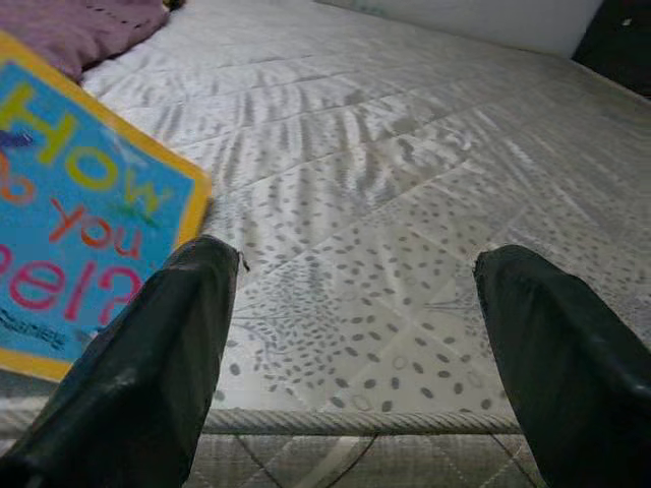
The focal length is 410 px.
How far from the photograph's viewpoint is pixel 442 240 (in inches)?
14.83

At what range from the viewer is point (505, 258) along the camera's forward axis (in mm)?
89

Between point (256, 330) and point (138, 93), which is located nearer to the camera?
point (256, 330)

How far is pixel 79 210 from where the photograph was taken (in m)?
0.241

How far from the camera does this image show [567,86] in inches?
43.21

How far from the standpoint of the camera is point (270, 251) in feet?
1.038

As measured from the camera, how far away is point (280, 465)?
208 mm

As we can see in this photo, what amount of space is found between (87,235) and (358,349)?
175mm

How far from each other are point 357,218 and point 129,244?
0.193 metres

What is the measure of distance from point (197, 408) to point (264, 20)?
1004 millimetres

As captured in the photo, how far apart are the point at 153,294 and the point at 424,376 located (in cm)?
21.9

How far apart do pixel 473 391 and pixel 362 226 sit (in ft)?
0.546

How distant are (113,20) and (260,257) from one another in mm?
550

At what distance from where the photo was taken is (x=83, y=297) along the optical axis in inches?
8.82

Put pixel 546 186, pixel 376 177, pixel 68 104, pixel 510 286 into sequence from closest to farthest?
pixel 510 286 → pixel 68 104 → pixel 376 177 → pixel 546 186

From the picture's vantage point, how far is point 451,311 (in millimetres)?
305

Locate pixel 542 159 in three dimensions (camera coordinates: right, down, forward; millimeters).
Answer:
(316, -119, 604)

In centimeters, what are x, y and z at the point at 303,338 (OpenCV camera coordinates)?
(-1.4, 6.0, 25.7)

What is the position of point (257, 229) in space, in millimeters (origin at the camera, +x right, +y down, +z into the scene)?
(-55, -9, 334)

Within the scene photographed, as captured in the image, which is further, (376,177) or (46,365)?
(376,177)

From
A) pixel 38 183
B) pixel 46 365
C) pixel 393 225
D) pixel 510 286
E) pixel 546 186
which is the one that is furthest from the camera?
pixel 546 186

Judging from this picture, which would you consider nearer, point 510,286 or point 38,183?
point 510,286

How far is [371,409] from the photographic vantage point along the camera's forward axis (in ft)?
0.755
